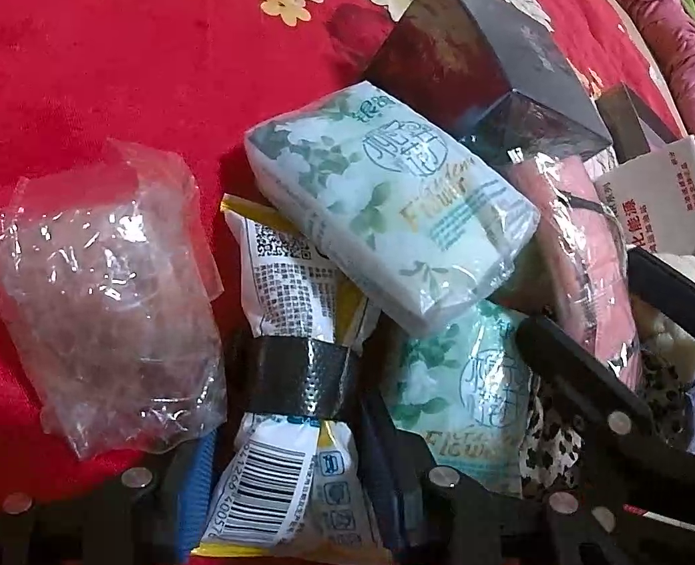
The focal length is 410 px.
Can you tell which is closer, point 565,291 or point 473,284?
point 473,284

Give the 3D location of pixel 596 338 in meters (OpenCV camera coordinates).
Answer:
(0.082, 0.017, 0.115)

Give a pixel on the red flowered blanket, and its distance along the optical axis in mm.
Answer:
[30, 27], 93 mm

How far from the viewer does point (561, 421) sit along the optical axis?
4.82 inches

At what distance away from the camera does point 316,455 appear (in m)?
0.090

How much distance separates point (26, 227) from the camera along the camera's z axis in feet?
0.197

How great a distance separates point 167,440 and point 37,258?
5.1cm

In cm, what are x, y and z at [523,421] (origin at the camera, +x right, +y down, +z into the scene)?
(5.7, 4.3, 11.6)

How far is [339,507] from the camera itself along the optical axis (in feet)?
0.292

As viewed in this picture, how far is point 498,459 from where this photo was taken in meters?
0.107

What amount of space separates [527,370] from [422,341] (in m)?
0.038

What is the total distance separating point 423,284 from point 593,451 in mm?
65

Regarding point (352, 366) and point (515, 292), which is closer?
point (352, 366)

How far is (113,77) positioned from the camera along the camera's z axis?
107 millimetres

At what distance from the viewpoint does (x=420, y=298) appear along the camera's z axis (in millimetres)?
94

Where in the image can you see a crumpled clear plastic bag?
(103, 306)

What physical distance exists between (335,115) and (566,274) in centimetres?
8.7

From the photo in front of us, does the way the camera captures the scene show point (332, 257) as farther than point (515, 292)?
No

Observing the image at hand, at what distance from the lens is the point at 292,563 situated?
4.02 inches
